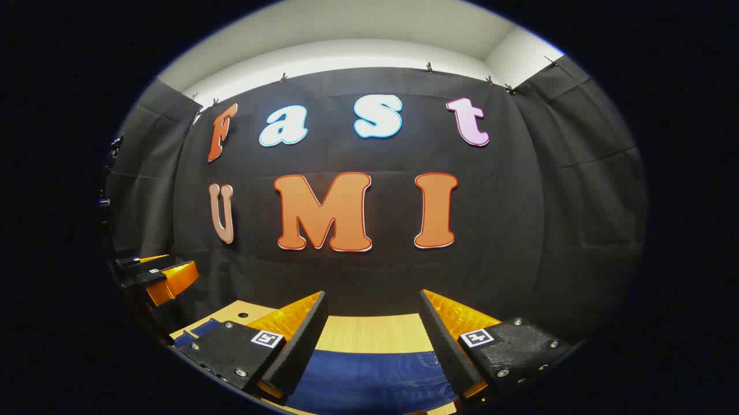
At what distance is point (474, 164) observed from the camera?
0.609 metres

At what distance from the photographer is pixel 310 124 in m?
0.588

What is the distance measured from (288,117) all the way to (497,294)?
49.67 inches

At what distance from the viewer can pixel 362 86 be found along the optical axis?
58.3 centimetres

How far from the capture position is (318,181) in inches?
23.19

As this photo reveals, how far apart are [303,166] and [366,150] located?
0.728ft

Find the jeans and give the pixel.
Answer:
(369,374)

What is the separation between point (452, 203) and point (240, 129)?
94.0 centimetres

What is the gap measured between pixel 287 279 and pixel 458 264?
2.216 ft

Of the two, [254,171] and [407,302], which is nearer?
[254,171]

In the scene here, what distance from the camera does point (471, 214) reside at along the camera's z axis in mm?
622

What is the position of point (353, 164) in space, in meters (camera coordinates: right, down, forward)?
(-0.057, -0.181, 0.591)

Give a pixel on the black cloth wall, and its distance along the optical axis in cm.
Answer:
[369, 277], 63.4 cm

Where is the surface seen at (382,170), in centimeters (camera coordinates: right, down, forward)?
(3.8, -15.9, 59.5)

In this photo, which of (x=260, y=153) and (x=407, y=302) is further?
(x=407, y=302)

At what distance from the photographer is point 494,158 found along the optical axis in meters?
0.610

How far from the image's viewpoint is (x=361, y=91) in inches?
23.07

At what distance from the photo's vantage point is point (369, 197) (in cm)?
59.7
